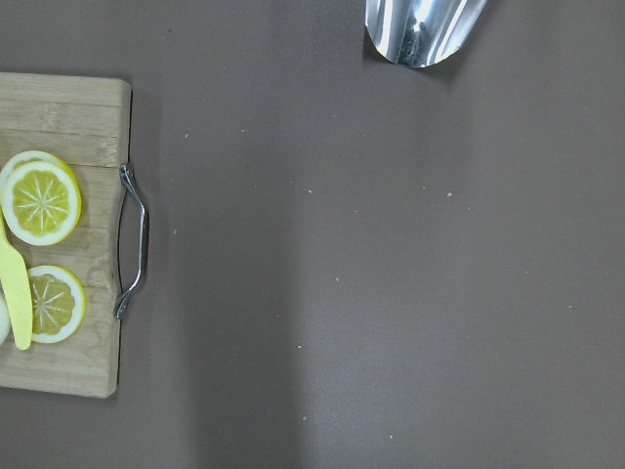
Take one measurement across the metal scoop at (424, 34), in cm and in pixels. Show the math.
True size ≈ 6.8 cm
Opposite edges: (369, 34), (468, 34)
Size in the image = 468 - 369 = 99 px
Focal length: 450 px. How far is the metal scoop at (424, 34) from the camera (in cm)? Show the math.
Depth = focal length * true size / size in the image = 450 * 6.8 / 99 = 30.9 cm
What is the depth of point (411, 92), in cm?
33.3
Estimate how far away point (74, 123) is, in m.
0.33
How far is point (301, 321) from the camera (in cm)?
34.9
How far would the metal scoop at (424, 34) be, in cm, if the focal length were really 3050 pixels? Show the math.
Depth = focal length * true size / size in the image = 3050 * 6.8 / 99 = 209.5 cm
